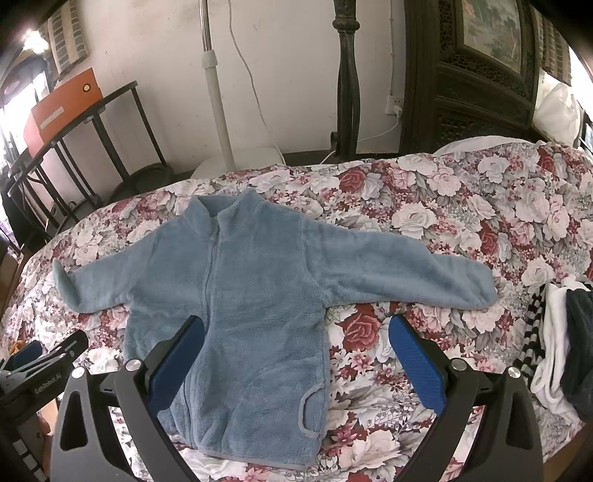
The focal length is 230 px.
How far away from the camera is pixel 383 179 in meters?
0.44

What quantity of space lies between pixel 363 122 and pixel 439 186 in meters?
0.52

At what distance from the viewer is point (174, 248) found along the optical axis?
33.2 cm

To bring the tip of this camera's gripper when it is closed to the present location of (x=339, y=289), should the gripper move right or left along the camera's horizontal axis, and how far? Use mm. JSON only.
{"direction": "right", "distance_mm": 56}

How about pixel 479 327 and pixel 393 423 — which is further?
pixel 479 327

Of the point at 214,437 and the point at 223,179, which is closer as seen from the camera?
the point at 214,437

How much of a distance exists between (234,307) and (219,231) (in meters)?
0.13

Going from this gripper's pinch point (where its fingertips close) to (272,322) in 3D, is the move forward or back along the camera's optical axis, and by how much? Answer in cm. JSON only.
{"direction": "forward", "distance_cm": 15.0}

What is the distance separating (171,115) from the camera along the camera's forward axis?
59.5 cm

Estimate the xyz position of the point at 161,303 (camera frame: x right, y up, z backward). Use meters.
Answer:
(-0.204, -0.080, -0.289)

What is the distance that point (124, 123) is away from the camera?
54.3cm

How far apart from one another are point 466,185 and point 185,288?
63.4cm

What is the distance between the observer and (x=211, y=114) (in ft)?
2.08

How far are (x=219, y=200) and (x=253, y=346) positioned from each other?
248 mm

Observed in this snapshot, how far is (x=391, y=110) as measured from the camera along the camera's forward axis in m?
0.74

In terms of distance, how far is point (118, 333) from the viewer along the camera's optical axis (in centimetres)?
28.5

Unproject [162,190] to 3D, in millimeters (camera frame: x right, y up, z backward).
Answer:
(-297, 131, -420)

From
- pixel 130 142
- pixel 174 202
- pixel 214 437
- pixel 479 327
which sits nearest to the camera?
pixel 214 437

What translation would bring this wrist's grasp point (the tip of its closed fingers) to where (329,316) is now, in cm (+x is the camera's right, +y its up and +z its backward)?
(4.2, -5.3, -16.7)

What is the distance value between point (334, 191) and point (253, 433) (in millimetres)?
396

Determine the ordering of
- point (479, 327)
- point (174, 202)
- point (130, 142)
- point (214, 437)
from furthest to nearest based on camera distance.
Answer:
point (130, 142) → point (174, 202) → point (479, 327) → point (214, 437)

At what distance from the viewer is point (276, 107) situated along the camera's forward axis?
651 mm

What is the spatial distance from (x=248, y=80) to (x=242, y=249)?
57.9 cm

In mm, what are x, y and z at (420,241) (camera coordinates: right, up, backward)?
(209, 16, -344)

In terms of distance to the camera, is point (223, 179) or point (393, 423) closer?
point (393, 423)

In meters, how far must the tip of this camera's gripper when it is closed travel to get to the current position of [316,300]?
0.17

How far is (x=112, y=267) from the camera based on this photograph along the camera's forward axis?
34.6 centimetres
